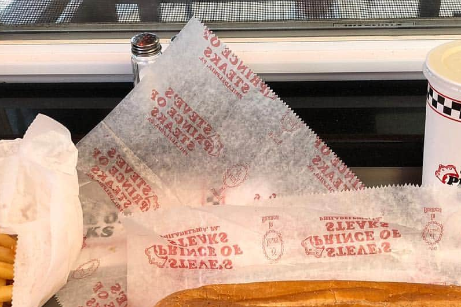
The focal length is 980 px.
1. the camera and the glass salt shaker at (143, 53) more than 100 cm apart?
no
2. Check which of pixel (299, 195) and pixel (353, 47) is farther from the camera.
pixel (353, 47)
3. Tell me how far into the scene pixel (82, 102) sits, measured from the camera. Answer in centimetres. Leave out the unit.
100.4
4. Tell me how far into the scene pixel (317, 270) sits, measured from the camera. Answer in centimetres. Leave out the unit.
79.5
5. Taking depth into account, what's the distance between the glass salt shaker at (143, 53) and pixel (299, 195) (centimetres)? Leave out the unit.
18.8
